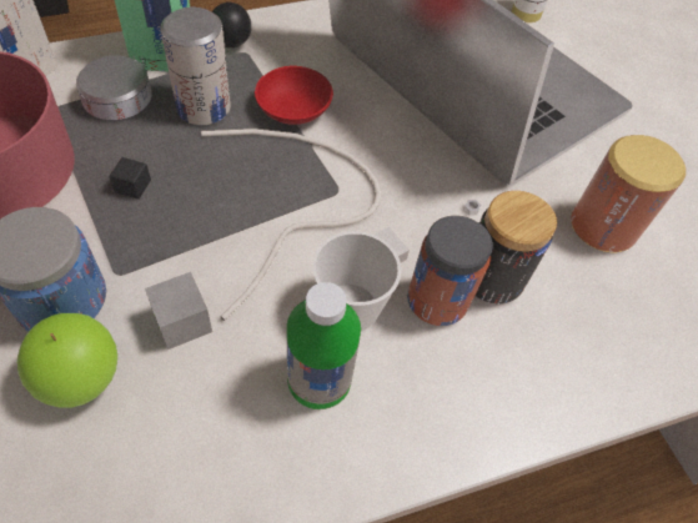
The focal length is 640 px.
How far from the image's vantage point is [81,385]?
522 mm

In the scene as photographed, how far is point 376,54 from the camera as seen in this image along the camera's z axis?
81.4 cm

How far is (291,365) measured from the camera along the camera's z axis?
1.759ft

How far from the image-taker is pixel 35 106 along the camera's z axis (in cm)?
73.4

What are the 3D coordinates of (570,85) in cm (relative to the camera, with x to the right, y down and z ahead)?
(28.4, -22.6, 84.2)

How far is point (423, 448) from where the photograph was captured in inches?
22.48

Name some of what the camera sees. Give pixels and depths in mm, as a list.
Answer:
- can [114,87]: 747 mm

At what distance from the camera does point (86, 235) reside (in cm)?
67.1

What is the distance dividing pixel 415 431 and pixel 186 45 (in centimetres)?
45.5

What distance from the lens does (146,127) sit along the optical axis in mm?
762

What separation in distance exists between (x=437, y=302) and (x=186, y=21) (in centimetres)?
40.3

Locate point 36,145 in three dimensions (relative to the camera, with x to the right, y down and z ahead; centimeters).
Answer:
(-31.5, -11.7, 63.3)

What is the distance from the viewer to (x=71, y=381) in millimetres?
516
